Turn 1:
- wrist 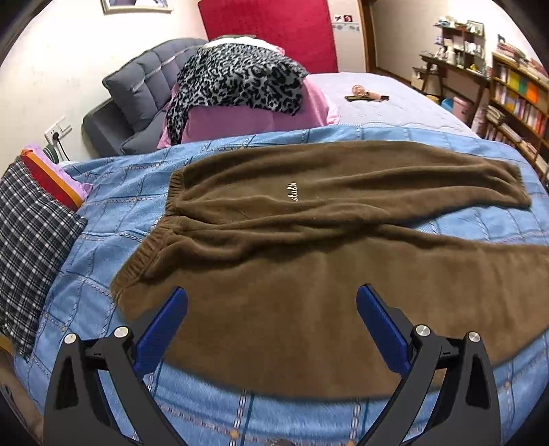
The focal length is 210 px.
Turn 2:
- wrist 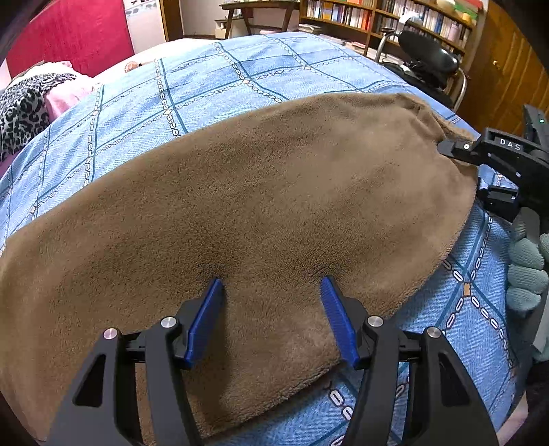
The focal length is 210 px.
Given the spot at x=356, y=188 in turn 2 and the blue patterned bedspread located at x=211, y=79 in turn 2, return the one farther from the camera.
The blue patterned bedspread located at x=211, y=79 in turn 2.
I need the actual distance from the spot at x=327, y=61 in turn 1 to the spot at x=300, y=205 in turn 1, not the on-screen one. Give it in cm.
321.0cm.
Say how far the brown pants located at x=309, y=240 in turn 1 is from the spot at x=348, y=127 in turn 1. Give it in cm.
33.4cm.
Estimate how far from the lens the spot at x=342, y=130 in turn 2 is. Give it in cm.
15.9cm.
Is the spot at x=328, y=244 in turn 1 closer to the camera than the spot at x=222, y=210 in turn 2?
No.
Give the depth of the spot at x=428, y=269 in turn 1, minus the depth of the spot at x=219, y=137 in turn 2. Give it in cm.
8.2cm.
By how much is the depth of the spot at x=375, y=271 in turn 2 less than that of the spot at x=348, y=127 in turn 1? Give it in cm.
33.4cm.
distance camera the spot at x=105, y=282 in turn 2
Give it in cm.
9.8cm.
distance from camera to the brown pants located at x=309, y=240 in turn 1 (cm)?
28.2cm.
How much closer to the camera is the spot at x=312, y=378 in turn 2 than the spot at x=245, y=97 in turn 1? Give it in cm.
63.2cm.
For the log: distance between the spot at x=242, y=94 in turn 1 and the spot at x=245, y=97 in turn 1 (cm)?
1.8cm.
